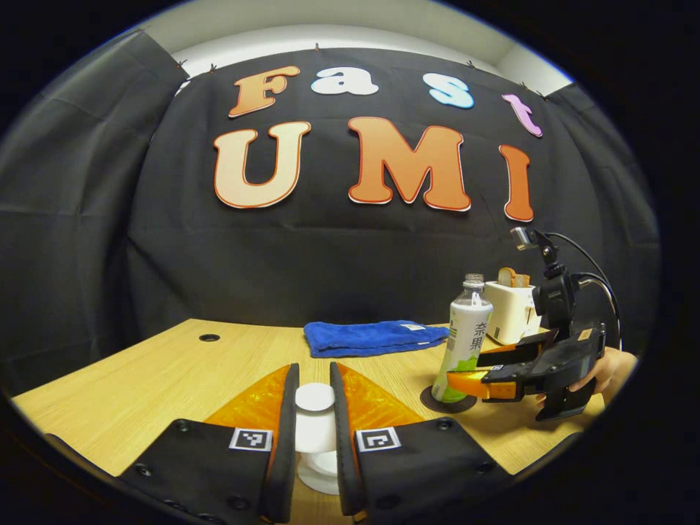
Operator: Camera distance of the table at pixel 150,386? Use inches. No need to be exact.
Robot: around 9 inches
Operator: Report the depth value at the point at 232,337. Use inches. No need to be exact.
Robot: around 21 inches
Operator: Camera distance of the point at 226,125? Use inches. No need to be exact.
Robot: around 24 inches
